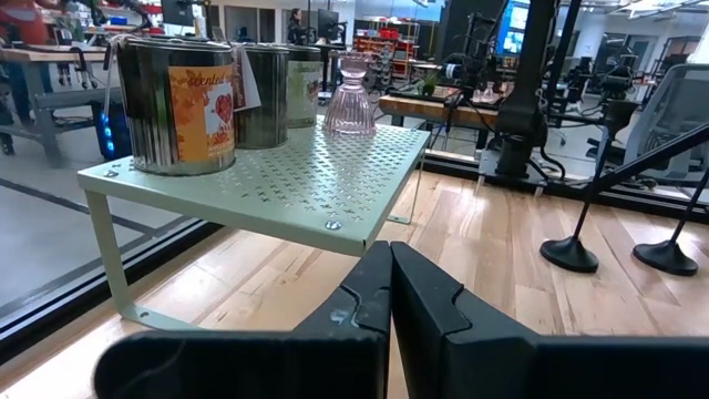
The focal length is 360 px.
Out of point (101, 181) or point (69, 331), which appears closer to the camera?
point (101, 181)

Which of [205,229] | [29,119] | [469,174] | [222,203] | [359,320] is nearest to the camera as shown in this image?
[359,320]

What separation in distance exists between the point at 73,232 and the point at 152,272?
6.640 feet

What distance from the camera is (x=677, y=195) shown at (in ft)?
2.290

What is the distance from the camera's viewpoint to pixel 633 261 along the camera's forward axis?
481mm

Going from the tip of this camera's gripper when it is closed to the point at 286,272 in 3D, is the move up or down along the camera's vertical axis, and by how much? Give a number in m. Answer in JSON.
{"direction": "down", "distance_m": 0.059}

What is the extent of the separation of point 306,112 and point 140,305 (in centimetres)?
27.0

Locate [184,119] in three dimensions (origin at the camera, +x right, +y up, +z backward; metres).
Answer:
(-0.120, 0.058, -0.247)

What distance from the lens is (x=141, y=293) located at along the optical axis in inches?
13.88

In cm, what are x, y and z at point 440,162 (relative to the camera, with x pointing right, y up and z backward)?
(17.9, 8.6, -77.7)

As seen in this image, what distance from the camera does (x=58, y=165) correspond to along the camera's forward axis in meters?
2.676

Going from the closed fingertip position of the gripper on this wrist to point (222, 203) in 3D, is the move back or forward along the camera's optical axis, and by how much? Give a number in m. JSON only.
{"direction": "forward", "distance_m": 0.117}

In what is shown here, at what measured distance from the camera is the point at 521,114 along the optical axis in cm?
64.9

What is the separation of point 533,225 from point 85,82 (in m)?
3.381

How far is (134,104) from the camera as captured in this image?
243mm

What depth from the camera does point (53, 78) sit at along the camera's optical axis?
2.696 metres

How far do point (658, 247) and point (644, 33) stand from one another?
377.1 centimetres

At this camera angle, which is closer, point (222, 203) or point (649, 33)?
point (222, 203)

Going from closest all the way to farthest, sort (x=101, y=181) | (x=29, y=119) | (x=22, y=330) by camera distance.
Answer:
(x=101, y=181), (x=22, y=330), (x=29, y=119)

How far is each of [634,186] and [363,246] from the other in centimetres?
77.6

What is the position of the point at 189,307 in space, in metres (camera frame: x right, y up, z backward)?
(-0.159, -0.100, -0.339)

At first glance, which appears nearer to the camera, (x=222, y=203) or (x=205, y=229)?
(x=222, y=203)

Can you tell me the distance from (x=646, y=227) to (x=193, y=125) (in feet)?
2.242

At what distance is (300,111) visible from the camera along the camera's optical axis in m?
0.429

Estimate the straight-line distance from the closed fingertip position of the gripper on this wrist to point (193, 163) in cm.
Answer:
20.5

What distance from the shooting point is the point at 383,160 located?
344 millimetres

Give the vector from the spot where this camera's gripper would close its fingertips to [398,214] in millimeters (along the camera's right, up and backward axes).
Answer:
(53, 0, -445)
